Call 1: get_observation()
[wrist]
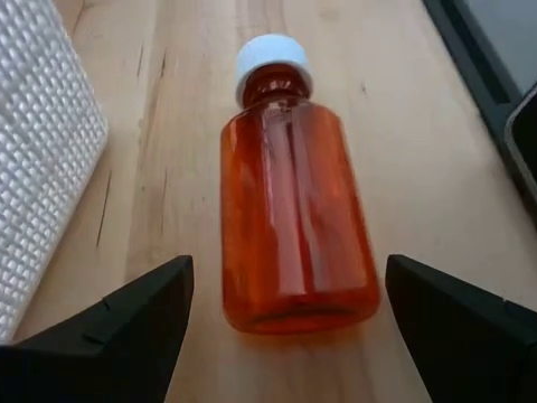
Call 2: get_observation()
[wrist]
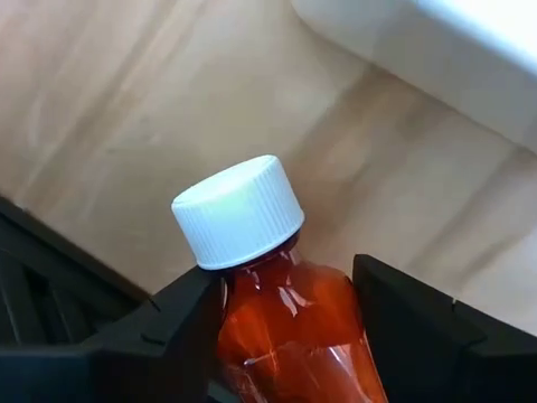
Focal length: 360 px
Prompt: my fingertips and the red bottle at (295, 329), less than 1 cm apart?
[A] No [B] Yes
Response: A

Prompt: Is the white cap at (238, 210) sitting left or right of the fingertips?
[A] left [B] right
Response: A

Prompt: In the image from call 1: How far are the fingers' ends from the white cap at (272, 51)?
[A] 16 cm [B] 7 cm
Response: B

